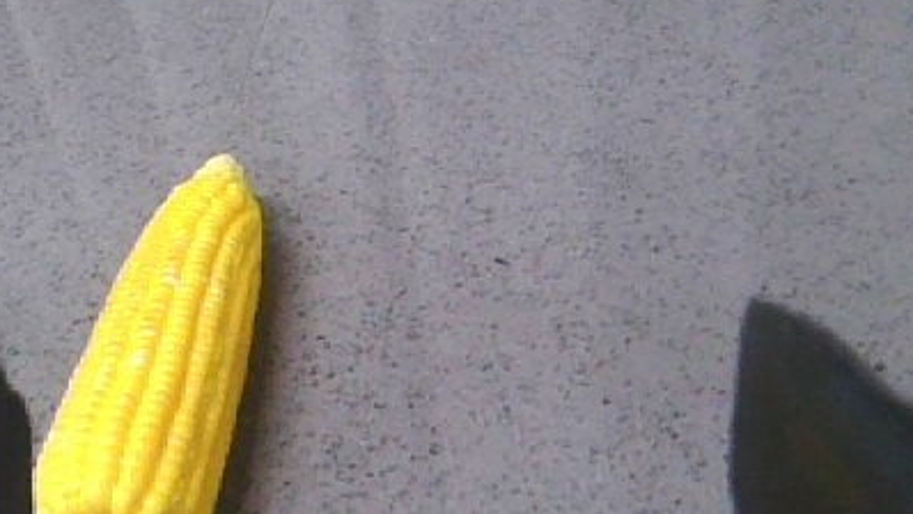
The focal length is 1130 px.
remaining stroke from fingertips to the corn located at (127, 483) = 0.139 m
TCP lateral offset to the corn = 0.065 m to the left
Wrist camera up/down from the gripper's centerline toward the corn = down
